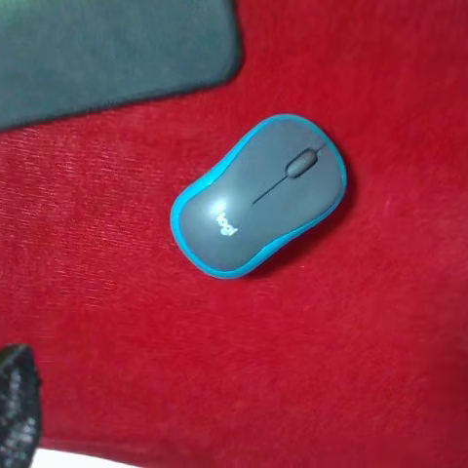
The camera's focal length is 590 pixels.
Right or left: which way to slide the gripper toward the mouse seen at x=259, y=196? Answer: Right.
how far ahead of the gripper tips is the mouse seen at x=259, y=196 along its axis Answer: 17.9 cm.
